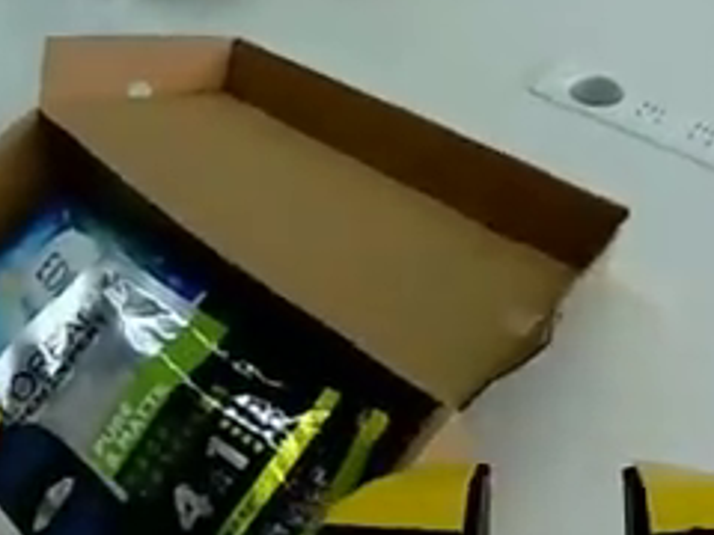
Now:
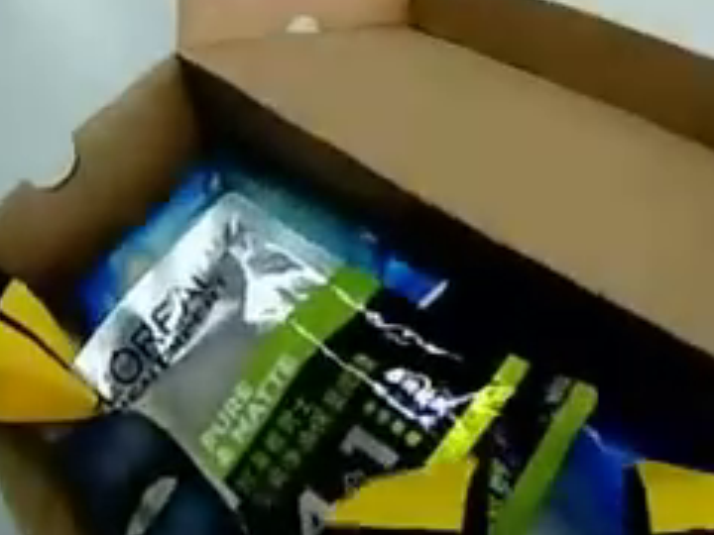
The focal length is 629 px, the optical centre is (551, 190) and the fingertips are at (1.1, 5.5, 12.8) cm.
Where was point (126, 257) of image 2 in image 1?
out of view
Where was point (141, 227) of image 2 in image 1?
[9, 245]
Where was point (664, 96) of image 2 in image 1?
[409, 159]
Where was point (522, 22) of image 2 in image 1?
[309, 93]
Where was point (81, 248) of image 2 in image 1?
out of view
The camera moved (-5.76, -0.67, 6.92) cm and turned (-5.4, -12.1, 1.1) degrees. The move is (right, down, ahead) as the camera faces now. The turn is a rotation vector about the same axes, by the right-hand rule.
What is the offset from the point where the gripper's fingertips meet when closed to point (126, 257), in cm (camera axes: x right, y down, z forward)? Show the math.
Same point in image 1: out of view, so can't triangulate
Estimated depth: about 23.7 cm
Right of the camera: about -19.3 cm
Down from the camera: about 3.0 cm
From the fingertips = (right, down, depth) - fingertips = (-19.3, 3.0, 23.7) - (1.1, 5.5, 12.8) = (-20.4, -2.5, 10.9) cm
Would the fingertips close on that exact spot? no
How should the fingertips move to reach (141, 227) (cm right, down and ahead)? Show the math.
Same point in image 1: (9, 245)
Lens distortion: too large to triangulate
Estimated depth: about 24.6 cm
Right of the camera: about -19.0 cm
Down from the camera: about 1.7 cm
From the fingertips = (right, down, depth) - fingertips = (-19.0, 1.7, 24.6) - (1.1, 5.5, 12.8) = (-20.1, -3.8, 11.8) cm
Would the fingertips close on that exact spot? no
